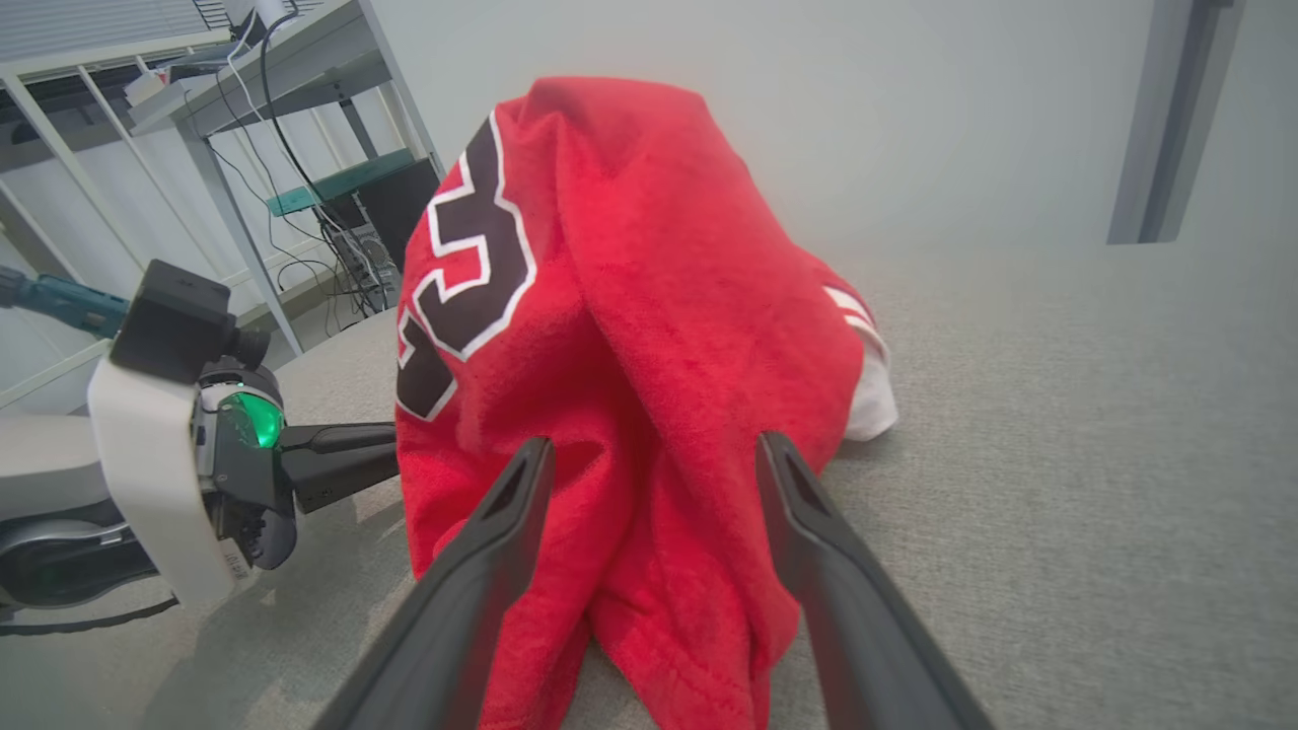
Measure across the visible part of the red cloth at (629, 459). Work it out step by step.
True size ≈ 16.2 cm
Opposite edges: (627, 677), (634, 82)
Size in the image = √((634 − 627)² + (677 − 82)²) = 595 px
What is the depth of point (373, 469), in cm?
23.8
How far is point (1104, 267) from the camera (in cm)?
29.3
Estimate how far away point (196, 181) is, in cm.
201.1
